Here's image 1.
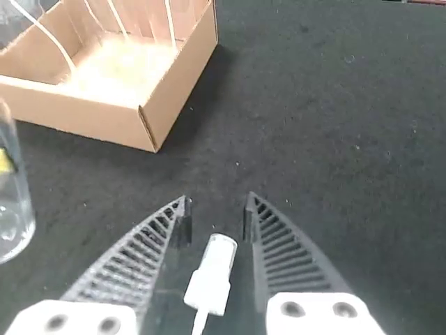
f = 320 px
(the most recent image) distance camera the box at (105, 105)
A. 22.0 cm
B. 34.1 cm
A

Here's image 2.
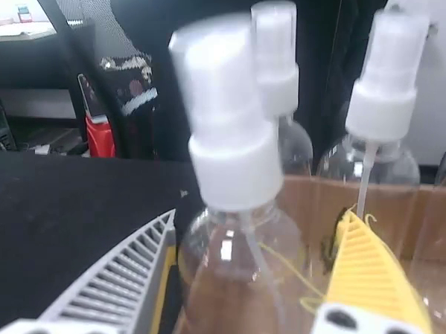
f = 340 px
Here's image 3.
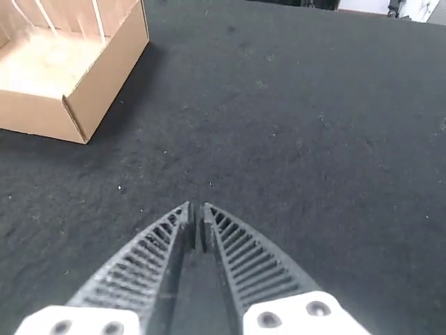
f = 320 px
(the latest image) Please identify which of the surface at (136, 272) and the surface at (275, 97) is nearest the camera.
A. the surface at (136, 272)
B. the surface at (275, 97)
A

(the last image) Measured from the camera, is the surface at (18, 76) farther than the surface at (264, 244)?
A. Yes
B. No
A

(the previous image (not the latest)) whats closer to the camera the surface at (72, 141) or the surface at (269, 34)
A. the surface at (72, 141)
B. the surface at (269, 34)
B

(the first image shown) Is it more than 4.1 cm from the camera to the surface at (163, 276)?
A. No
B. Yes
B

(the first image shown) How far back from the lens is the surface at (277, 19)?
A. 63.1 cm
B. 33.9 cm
B

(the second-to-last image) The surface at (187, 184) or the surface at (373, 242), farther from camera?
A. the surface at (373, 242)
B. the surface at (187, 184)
B

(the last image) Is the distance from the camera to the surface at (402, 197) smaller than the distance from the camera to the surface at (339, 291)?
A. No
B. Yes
A

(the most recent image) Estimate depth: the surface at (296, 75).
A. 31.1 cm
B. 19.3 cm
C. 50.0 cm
A

